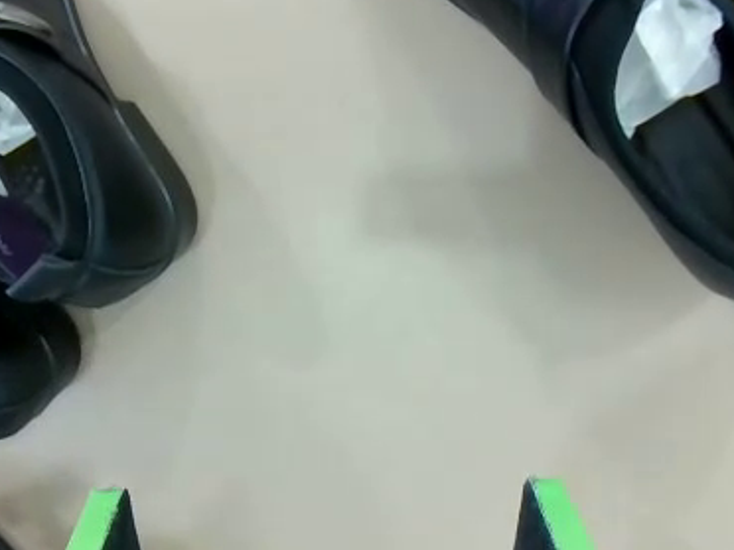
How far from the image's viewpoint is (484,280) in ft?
1.023

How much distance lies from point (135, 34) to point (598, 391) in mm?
272

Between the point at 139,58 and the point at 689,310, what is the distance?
27.8 centimetres

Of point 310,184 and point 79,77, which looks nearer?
point 79,77

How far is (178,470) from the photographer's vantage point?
36.2 centimetres

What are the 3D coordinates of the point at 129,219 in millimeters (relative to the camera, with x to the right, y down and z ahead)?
(-91, -22, 265)

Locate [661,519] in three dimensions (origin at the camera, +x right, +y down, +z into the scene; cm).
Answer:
(14.9, 12.0, 32.2)

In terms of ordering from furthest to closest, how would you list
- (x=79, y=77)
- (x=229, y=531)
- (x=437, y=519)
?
(x=229, y=531) → (x=437, y=519) → (x=79, y=77)

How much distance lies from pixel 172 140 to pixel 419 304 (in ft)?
0.449

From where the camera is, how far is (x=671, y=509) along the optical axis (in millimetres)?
320

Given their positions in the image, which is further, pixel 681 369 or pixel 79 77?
pixel 681 369

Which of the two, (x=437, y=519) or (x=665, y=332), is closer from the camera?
(x=665, y=332)

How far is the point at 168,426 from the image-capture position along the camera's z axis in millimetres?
357

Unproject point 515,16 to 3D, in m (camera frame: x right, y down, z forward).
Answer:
(0.050, -0.086, 0.226)

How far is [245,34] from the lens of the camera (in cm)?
30.5

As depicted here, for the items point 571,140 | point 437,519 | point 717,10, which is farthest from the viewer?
point 437,519

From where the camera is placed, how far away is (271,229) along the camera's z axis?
0.323m

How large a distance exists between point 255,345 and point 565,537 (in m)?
0.244

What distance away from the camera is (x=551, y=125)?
29.2 cm

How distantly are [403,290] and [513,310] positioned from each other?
5.0 centimetres

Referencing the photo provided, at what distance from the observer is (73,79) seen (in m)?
0.265

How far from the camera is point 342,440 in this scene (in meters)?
0.341

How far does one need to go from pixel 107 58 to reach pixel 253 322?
0.481 feet
